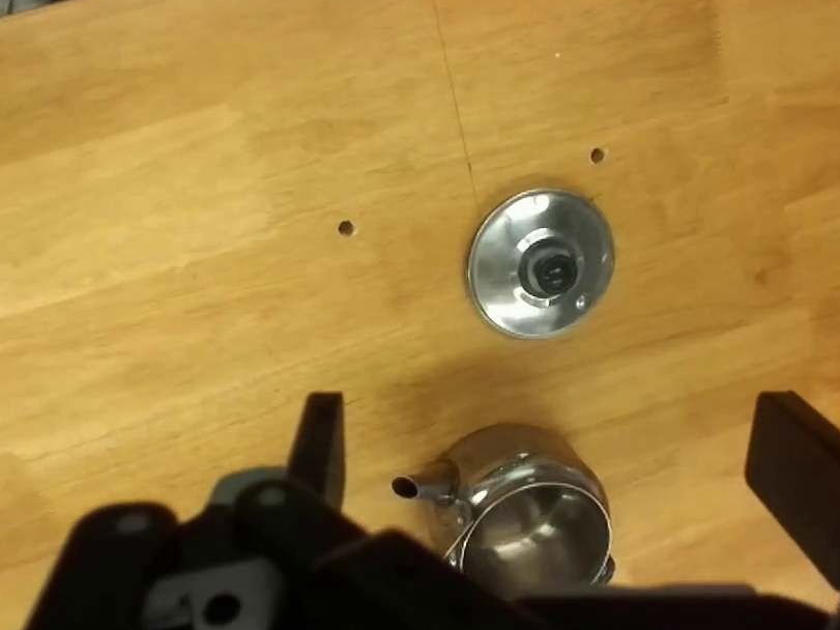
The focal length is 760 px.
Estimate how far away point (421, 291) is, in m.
0.471
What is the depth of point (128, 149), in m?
0.412
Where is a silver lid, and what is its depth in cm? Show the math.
Pixel: (541, 253)
Opposite edges: (478, 308), (602, 215)
Size in the image = √((602 − 478)² + (308 − 215)²) = 155 px
Real size ≈ 9.5 cm
Depth = focal length × real size ÷ size in the image = 760 × 9.5 ÷ 155 = 46.6 cm
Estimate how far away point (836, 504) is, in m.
0.131
